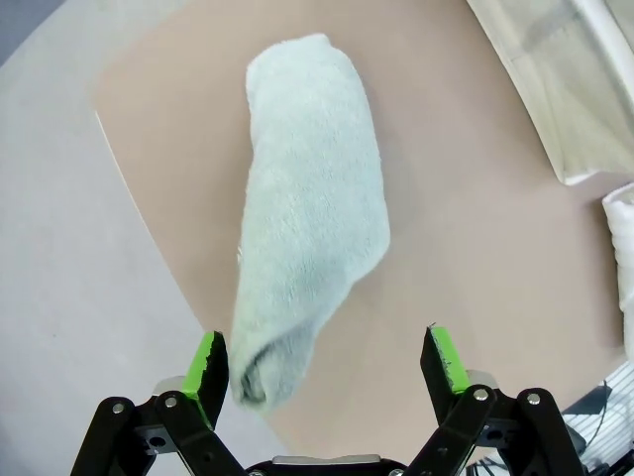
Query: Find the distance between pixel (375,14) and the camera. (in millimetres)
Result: The camera sees pixel (375,14) at a depth of 277 millimetres.
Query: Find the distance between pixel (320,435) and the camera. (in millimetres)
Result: The camera sees pixel (320,435) at a depth of 358 millimetres.
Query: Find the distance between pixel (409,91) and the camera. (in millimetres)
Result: The camera sees pixel (409,91) at a depth of 290 millimetres.
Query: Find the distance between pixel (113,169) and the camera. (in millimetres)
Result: The camera sees pixel (113,169) at a depth of 1204 millimetres.
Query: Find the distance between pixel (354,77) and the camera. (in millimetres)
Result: The camera sees pixel (354,77) at a depth of 258 millimetres.
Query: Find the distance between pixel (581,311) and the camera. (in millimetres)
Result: The camera sees pixel (581,311) at a depth of 322 millimetres.
